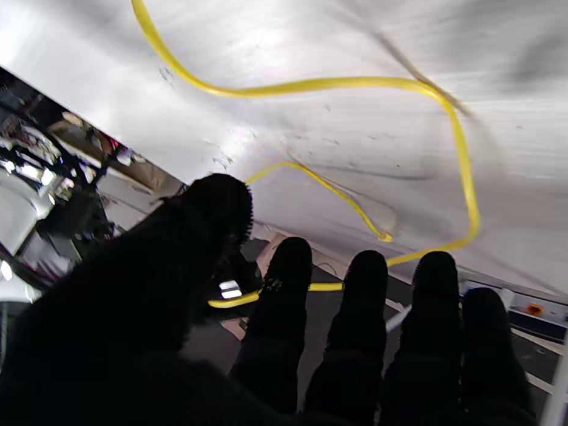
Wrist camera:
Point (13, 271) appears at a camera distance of 27 cm.
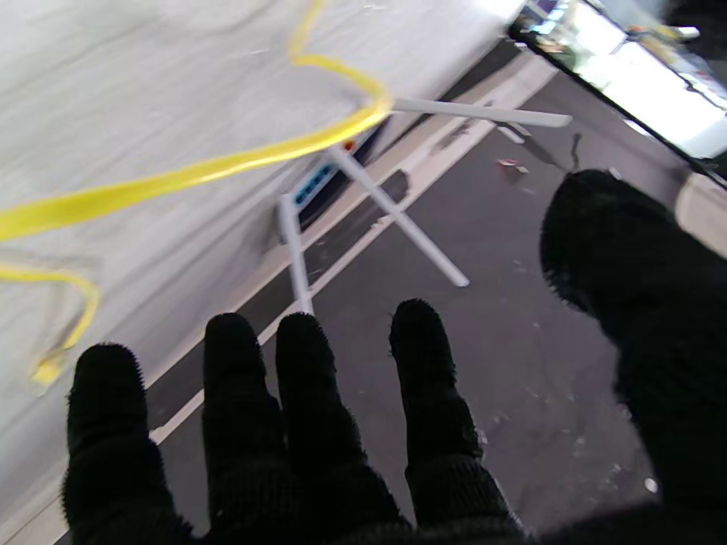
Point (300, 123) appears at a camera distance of 36 cm.
